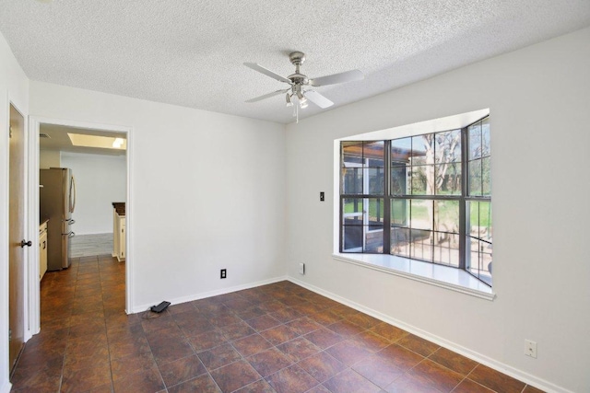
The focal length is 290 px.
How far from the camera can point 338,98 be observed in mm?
3197

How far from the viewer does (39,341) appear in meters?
2.58

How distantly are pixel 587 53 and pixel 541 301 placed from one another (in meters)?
1.63

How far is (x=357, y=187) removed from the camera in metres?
3.77

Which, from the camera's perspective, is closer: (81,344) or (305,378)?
(305,378)

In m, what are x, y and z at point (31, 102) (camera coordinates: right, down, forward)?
(-2.48, -0.89, 2.73)

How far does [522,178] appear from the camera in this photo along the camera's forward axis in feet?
6.81

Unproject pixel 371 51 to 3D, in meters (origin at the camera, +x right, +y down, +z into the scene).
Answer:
(0.56, -1.08, 2.15)

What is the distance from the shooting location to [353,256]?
3.59 meters

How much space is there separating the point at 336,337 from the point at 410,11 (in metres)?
2.62

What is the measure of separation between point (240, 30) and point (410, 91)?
174 cm

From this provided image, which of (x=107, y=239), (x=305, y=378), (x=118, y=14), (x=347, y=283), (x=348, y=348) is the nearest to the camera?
(x=118, y=14)

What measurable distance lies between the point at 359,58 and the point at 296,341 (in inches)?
97.7

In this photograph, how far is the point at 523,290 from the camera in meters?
2.07

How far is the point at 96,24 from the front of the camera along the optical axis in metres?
1.83

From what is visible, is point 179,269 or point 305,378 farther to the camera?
point 179,269

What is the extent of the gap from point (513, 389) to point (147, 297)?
3483 mm

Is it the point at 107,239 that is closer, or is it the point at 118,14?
the point at 118,14

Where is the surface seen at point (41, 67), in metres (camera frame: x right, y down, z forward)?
(-2.15, -1.09, 2.45)

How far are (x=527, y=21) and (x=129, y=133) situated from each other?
3.60 metres

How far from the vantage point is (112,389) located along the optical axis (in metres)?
1.97

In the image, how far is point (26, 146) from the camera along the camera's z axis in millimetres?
2625

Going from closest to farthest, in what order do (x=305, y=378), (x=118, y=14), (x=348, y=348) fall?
1. (x=118, y=14)
2. (x=305, y=378)
3. (x=348, y=348)
